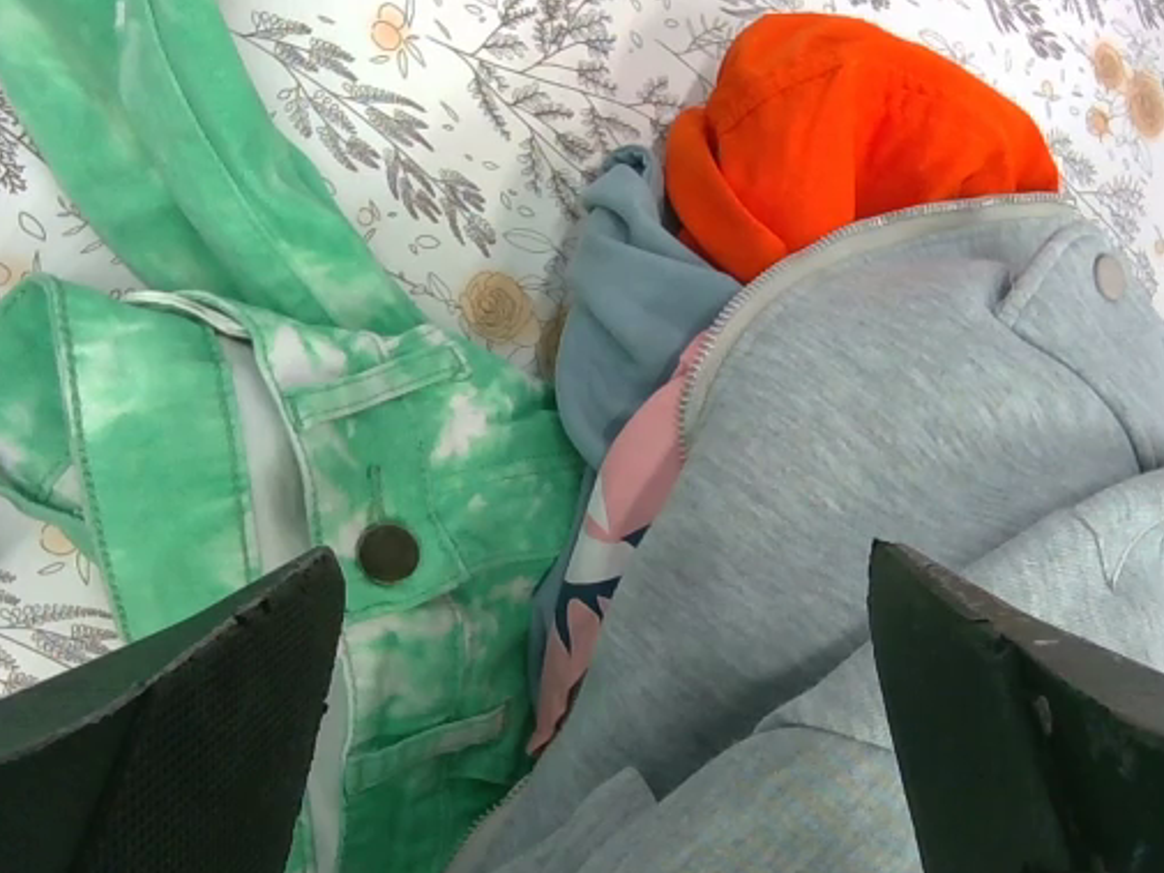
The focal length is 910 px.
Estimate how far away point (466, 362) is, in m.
0.282
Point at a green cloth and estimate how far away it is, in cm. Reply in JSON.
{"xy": [229, 420], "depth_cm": 24.5}
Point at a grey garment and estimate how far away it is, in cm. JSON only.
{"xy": [936, 388], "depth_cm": 24.3}
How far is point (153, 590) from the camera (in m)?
0.243
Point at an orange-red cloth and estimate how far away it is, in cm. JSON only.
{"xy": [833, 123], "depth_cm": 28.7}
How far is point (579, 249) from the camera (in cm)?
30.2
